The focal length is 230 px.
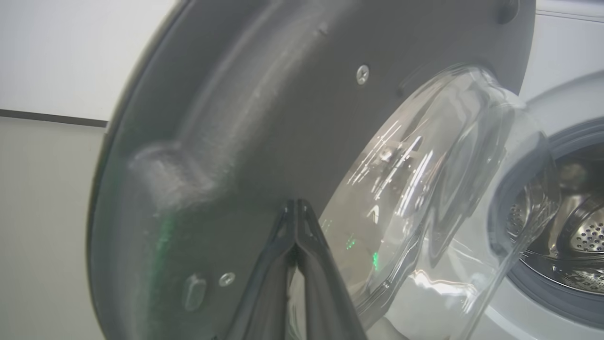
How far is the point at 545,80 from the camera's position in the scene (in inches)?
11.56

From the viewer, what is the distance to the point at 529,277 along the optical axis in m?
0.372

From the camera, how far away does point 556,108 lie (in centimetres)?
29.2

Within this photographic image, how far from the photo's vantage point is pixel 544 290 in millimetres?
360

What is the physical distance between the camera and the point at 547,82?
29.2 centimetres

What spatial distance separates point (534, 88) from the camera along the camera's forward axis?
30.2 centimetres

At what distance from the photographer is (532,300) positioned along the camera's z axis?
371mm

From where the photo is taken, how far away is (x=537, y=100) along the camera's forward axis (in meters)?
0.302
